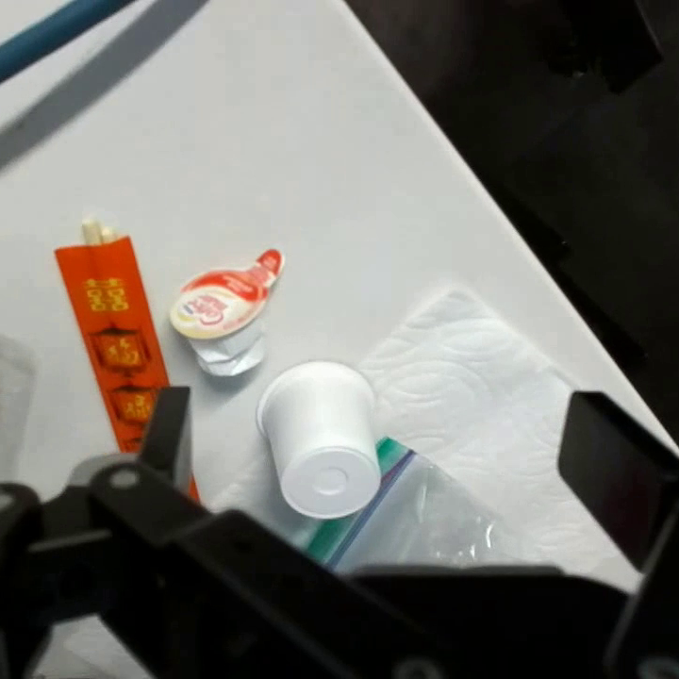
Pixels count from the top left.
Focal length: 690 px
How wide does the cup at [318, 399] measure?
0.041 meters or so.
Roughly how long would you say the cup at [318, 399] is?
around 0.061 meters
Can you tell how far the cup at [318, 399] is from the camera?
That's 0.267 meters.
